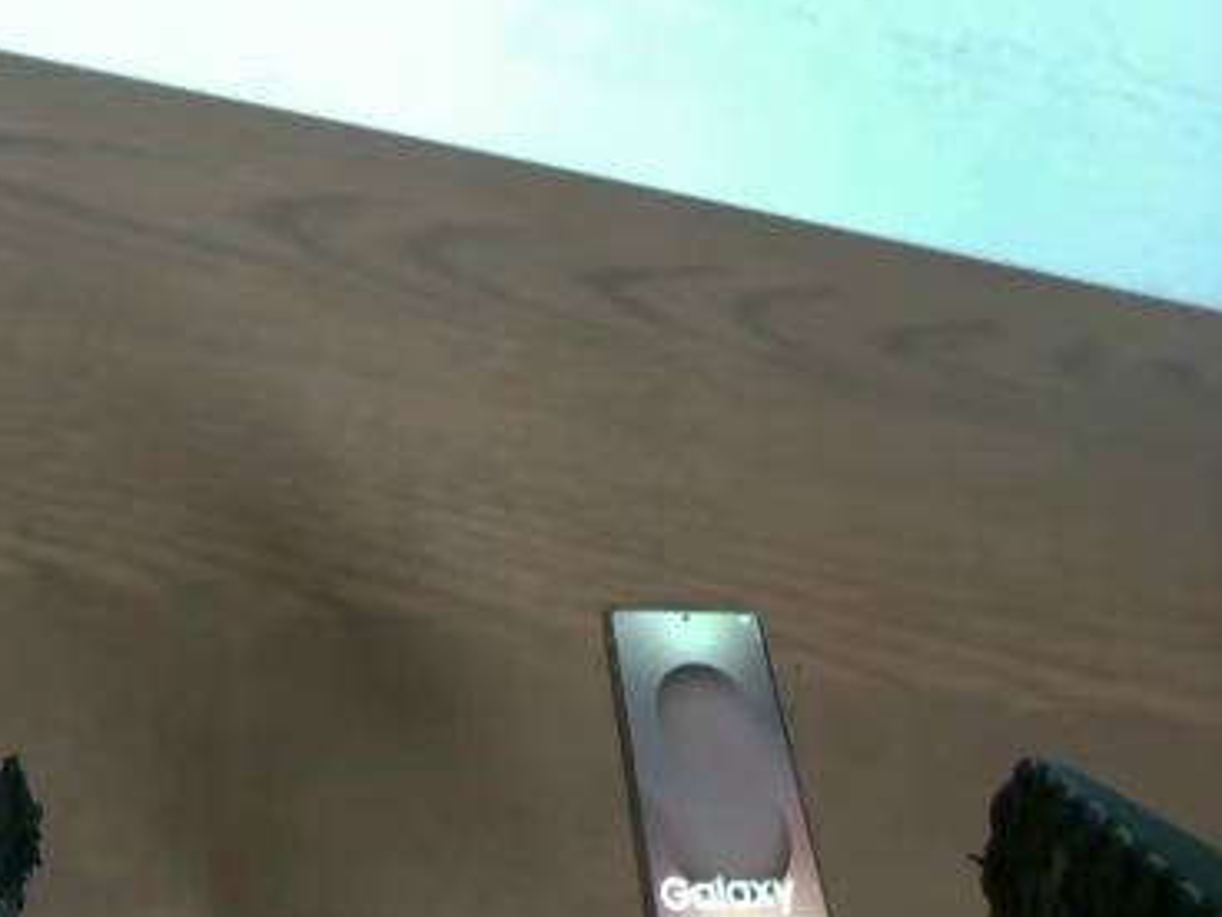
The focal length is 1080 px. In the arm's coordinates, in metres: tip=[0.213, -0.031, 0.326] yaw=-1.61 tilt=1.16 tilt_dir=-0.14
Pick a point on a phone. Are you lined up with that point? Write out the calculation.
Phone: at (738, 902)
Where the gripper would land, going straight down: below the image
Gap right in the image ≈ 0.183 m
Gap up in the image ≈ 0.102 m
Image right, in the arm's axes = (cos(yaw), sin(yaw)) = (cos(-1.61), sin(-1.61)) = (-0.039, -0.999)
Image up, in the arm's axes = (-sin(yaw), cos(yaw)) = (0.999, -0.039)
Move = gap right × image right + gap up × image up = 0.183 × (-0.039, -0.999) + 0.102 × (0.999, -0.039) = (0.095, -0.187) m
Goal = tip + move = (0.213, -0.031) + (0.095, -0.187) = (0.308, -0.218) m
Distance to move = √(0.095² + (-0.187)²) = 0.210 m
Lined up (within 0.02 m)? 0.210 ≥ 0.02, so no
